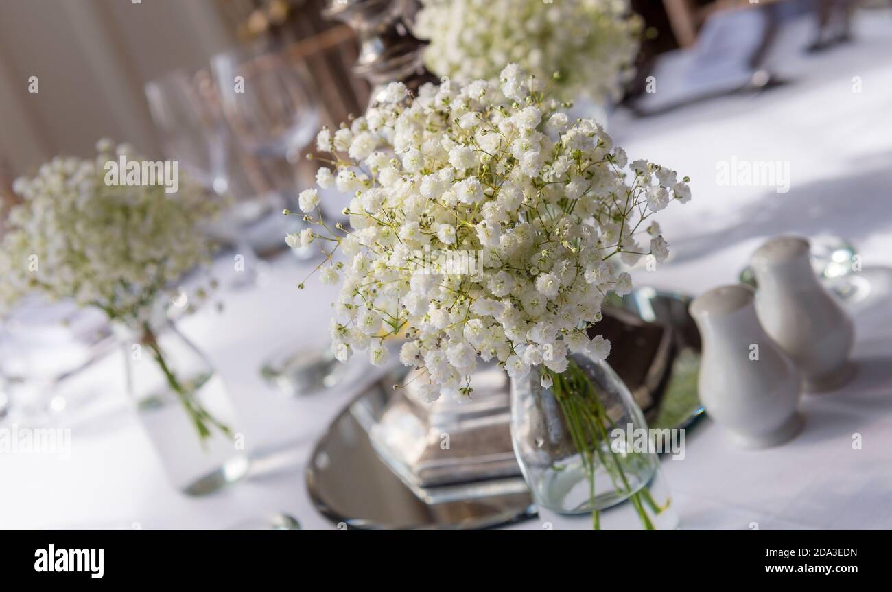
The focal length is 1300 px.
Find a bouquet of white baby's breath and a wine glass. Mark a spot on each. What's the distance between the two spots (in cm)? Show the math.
Bouquet of white baby's breath: pixel (482, 219), depth ~ 51.1 cm
Wine glass: pixel (268, 113), depth ~ 114.4 cm
Offset across the image ~ 21.5 cm
Depth offset = 114.4 - 51.1 = 63.3 cm
Straight-line distance = sqrt(offset across the image**2 + depth offset**2) = sqrt(21.5**2 + 63.3**2) = 66.9 cm
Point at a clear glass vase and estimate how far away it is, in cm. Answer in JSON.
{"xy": [586, 444], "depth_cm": 56.8}
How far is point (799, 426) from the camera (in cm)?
62.2
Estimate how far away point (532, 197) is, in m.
0.517
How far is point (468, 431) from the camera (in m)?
0.718
